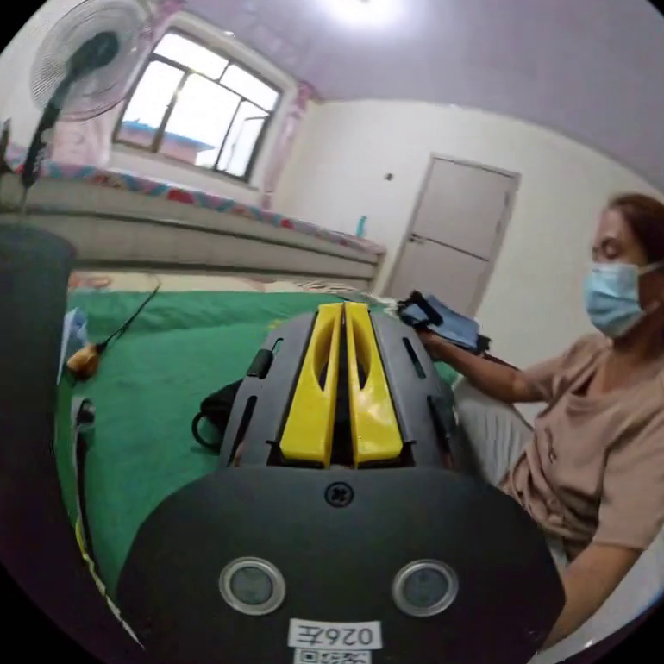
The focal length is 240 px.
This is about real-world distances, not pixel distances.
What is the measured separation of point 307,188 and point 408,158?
6.037ft

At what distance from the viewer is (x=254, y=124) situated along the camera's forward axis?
2.88 meters

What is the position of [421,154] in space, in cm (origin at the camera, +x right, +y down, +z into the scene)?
(129.0, -258.4, 281.6)

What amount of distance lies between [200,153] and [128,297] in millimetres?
3390

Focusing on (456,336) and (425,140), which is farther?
(425,140)

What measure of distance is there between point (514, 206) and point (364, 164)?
2.36 metres

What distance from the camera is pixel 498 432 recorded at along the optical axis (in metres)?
0.57

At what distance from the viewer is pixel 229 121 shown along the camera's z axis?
8.470 feet

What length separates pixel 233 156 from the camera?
2.96 meters

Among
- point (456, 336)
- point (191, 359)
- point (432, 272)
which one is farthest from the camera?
point (432, 272)

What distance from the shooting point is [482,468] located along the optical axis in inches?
21.55

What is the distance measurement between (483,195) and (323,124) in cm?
314.6

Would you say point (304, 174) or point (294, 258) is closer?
point (294, 258)

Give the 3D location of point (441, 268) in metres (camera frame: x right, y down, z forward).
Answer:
(1.488, -0.850, 3.029)

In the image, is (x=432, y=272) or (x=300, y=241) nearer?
(x=300, y=241)

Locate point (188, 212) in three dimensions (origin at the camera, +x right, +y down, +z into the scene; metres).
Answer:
(-0.871, -0.687, 1.201)

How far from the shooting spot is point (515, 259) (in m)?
2.42

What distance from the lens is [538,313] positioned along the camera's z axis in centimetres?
231.1

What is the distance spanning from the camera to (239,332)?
0.68 meters

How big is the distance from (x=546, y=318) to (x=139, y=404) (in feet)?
11.52

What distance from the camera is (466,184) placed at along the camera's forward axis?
260.1cm

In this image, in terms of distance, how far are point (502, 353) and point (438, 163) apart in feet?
9.11

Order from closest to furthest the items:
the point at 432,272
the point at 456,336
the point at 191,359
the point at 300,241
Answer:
the point at 191,359 < the point at 456,336 < the point at 300,241 < the point at 432,272
